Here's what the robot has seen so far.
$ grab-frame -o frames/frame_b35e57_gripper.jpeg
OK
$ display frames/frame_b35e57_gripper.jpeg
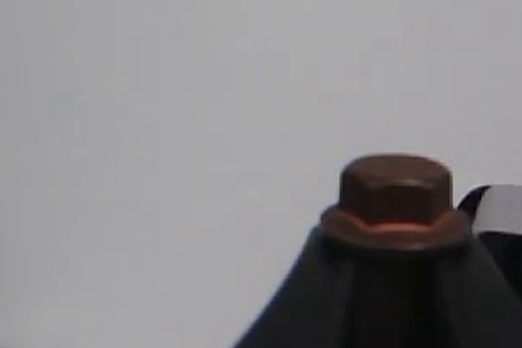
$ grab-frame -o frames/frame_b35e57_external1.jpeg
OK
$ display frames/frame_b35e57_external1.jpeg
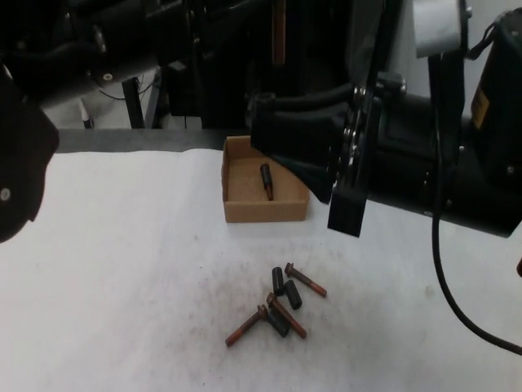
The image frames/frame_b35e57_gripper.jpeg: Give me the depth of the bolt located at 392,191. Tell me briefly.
Relative to the camera, the bolt located at 392,191 sits at a depth of 108 millimetres.

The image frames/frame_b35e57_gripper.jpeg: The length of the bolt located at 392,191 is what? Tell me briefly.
A ruler laid along the bolt located at 392,191 would read about 15 millimetres.

